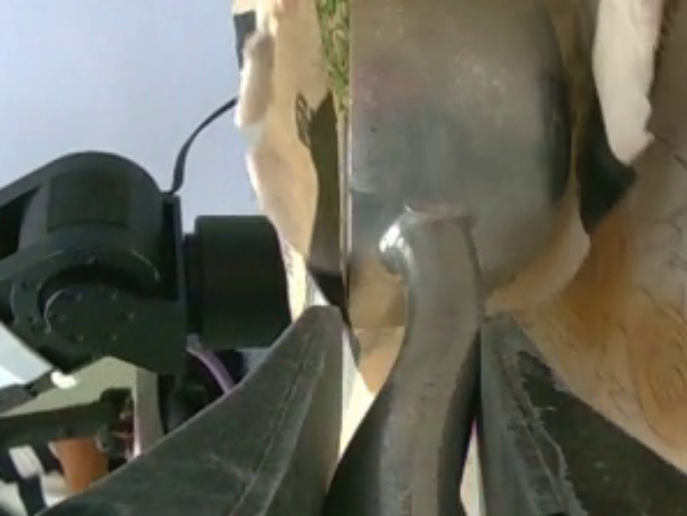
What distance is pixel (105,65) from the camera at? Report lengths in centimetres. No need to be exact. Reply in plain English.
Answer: The camera is separated from pixel (105,65) by 72cm.
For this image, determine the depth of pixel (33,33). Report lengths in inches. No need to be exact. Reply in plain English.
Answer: The distance from the camera to pixel (33,33) is 27in.
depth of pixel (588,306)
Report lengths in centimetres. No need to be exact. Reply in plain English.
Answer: Seen from the camera, pixel (588,306) lies at a depth of 22cm.
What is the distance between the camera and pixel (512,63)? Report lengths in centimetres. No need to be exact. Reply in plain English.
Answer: In camera coordinates, pixel (512,63) has a depth of 17cm.
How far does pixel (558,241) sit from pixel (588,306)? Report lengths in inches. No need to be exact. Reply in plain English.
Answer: The 3D distance between pixel (588,306) and pixel (558,241) comes to 2in.
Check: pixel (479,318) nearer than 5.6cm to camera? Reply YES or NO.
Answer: NO
